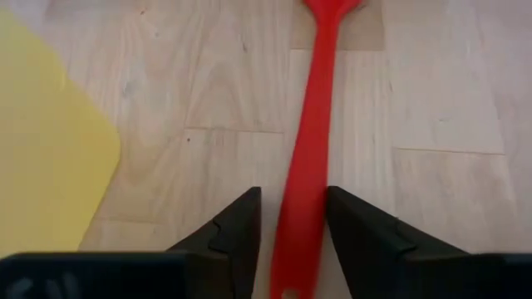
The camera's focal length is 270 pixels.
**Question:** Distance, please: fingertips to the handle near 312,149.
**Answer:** Approximately 2.2 centimetres.

